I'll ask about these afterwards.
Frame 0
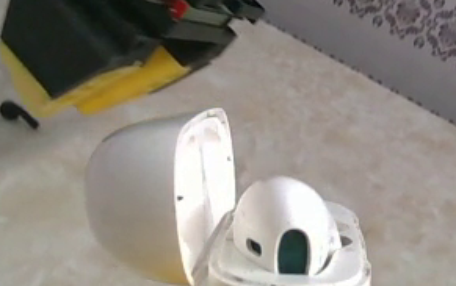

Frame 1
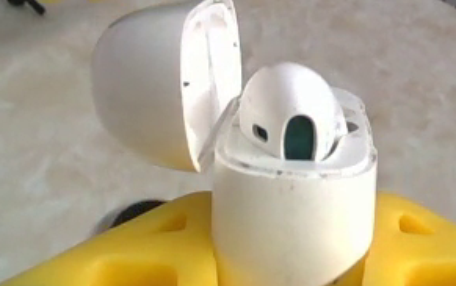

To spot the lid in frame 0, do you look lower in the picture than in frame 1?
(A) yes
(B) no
A

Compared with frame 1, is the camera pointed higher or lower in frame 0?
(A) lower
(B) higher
B

